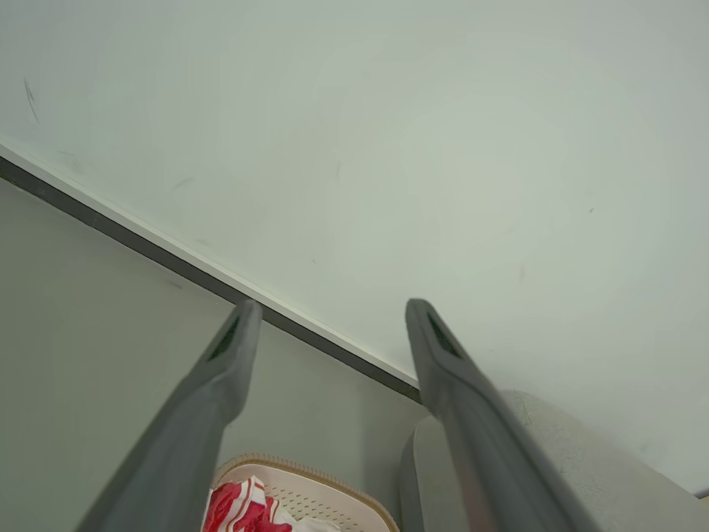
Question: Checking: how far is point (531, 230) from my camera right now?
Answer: 702 mm

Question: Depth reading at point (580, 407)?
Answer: 1012 mm

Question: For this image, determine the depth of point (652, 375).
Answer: 944 mm

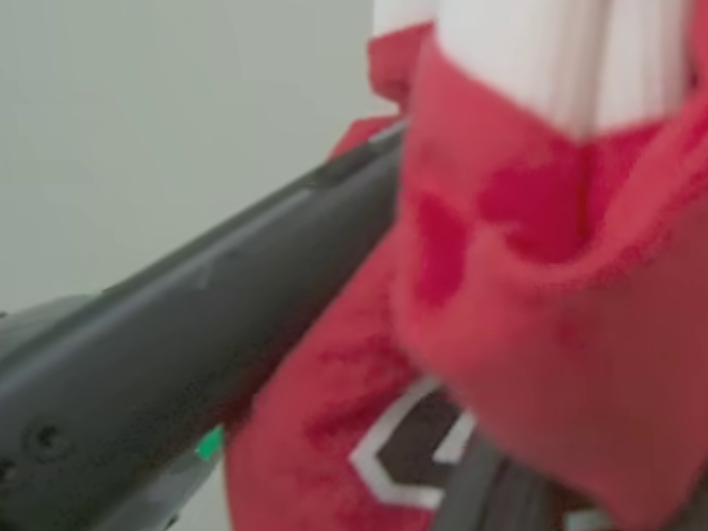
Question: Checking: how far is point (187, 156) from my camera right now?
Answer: 588 mm

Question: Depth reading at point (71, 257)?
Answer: 555 mm

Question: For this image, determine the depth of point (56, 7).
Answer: 605 mm

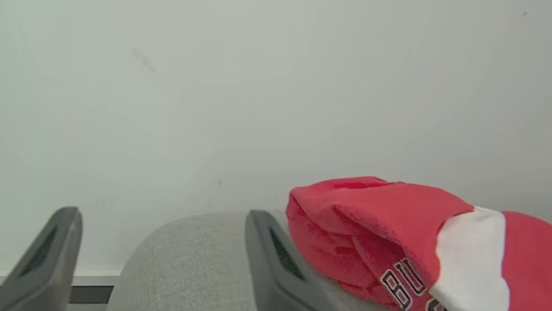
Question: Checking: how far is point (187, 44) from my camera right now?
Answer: 553 mm

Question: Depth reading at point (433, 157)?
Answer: 758 mm

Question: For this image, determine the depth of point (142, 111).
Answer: 567 mm

